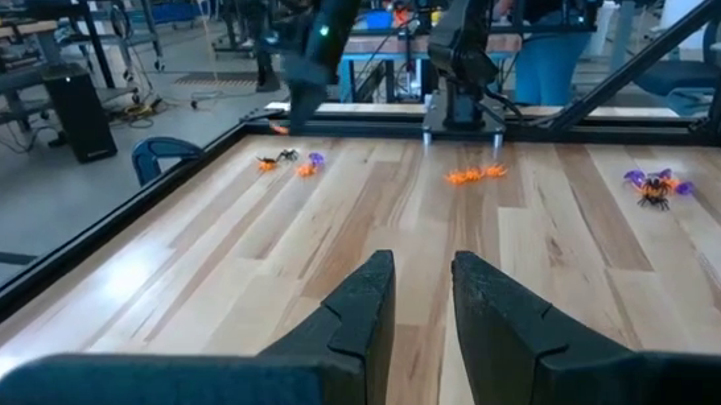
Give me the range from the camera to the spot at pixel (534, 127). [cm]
62.9
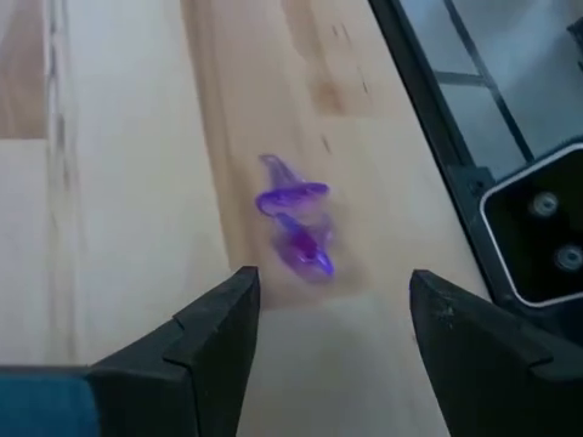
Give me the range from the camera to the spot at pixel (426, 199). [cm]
15.2
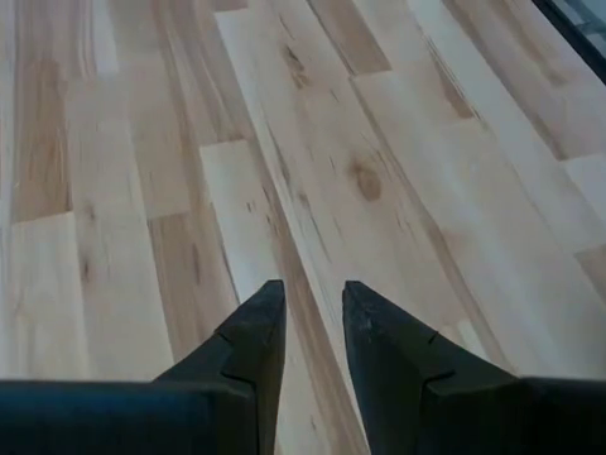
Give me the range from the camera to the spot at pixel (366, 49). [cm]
36.1
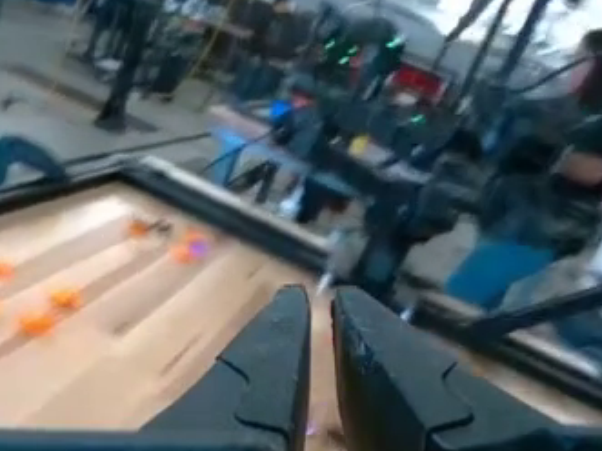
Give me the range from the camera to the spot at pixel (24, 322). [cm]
42.0
